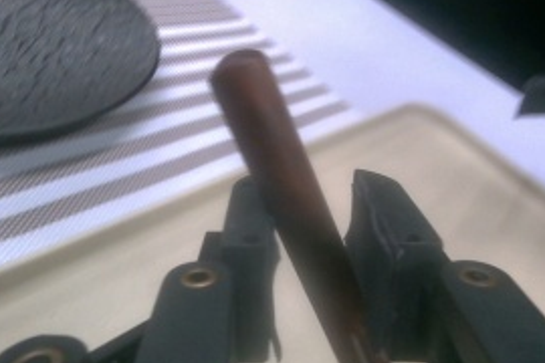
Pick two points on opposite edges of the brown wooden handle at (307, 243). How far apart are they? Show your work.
Actual size ≈ 1.1 cm
Edges: (288, 252), (338, 230)
Apparent size = √((338 - 288)² + (252 - 230)²) = 55 px
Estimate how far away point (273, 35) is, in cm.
39.8
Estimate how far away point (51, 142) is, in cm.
22.1
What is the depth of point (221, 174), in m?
0.247
